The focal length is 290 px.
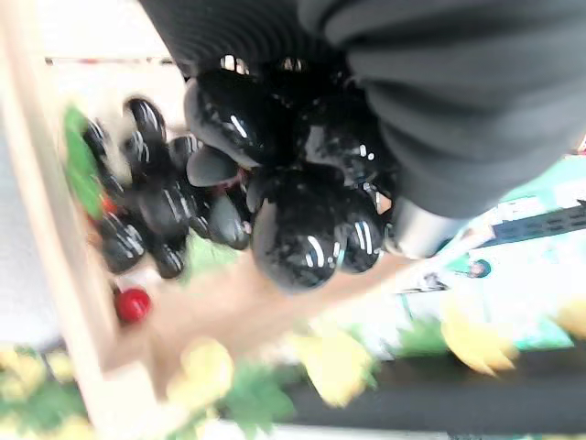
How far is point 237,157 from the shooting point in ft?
0.272

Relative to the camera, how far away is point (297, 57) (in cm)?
7.3

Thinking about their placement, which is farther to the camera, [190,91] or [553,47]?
[190,91]

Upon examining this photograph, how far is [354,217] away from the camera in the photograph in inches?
3.25

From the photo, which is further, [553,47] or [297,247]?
[297,247]

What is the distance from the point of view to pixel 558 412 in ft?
0.512

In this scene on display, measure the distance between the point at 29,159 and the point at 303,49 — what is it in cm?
15.9

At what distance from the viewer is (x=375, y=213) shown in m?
0.088

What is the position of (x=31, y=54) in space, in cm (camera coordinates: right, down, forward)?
(-17.6, -11.9, 18.6)

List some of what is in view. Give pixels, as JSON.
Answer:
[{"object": "small red fruit", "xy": [133, 304]}, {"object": "held grapes", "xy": [308, 206]}]

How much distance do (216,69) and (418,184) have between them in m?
0.063

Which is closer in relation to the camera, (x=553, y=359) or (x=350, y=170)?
(x=350, y=170)

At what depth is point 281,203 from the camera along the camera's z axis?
0.248 ft

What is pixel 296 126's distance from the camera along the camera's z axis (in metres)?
0.080

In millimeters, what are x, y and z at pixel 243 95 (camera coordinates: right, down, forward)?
(-15, -39, 79)

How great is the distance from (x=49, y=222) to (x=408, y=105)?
18.1cm

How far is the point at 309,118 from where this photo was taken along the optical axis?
0.249 ft

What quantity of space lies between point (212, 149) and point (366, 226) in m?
0.057
